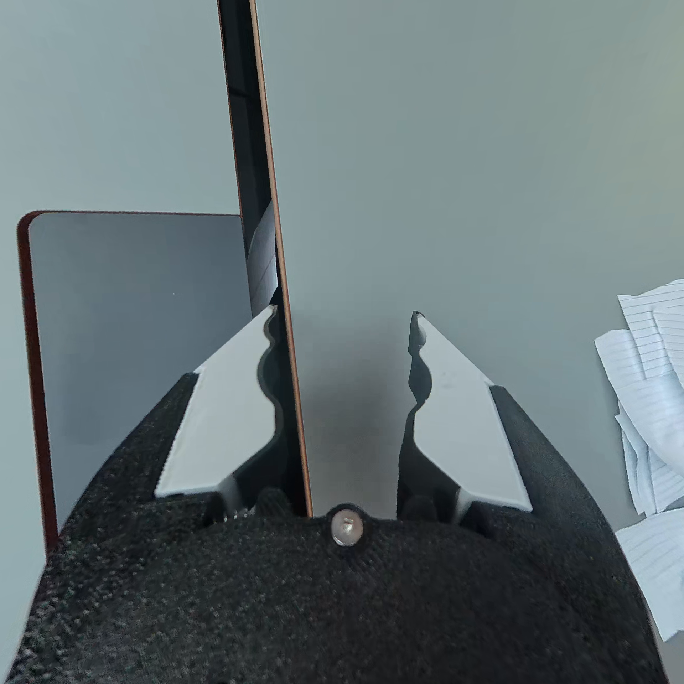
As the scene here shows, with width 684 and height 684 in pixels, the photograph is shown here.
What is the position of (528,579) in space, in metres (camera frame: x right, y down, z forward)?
(0.029, 0.038, 0.045)

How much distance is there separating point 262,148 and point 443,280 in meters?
0.134

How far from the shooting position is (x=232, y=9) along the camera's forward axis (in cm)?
16.1

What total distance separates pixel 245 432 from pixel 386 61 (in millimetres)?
238

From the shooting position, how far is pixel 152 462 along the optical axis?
6.6 cm

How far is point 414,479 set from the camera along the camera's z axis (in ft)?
0.239

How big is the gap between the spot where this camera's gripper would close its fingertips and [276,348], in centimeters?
4.1

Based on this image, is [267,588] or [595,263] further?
[595,263]

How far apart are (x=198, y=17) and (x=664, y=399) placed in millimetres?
406

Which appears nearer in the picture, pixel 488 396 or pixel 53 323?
pixel 488 396

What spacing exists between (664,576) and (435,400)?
0.972 feet

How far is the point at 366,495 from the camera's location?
0.167m

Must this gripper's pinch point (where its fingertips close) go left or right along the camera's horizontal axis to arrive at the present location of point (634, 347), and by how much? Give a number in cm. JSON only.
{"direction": "right", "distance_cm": 23.7}

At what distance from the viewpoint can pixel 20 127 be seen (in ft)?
0.426

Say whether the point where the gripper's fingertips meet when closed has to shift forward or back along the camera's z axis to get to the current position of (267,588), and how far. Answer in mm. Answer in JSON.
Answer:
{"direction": "back", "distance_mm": 108}

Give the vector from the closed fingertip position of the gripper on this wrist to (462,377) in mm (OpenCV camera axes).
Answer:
(39, 26, -60)

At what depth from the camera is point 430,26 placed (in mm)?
195

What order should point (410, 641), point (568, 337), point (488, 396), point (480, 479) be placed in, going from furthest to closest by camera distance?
point (568, 337), point (488, 396), point (480, 479), point (410, 641)

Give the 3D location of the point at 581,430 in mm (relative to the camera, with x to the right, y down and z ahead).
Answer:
(179, 67, 215)

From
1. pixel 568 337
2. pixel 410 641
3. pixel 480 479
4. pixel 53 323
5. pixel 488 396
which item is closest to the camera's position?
pixel 410 641

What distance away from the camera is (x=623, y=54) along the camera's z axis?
0.250m

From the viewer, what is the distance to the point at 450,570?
4.6 cm

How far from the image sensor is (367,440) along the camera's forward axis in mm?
169

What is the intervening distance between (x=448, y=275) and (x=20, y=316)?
0.736 feet

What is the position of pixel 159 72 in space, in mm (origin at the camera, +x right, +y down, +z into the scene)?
(-93, -138, 147)

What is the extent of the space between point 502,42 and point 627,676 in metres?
0.329

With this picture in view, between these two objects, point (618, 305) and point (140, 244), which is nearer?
point (140, 244)
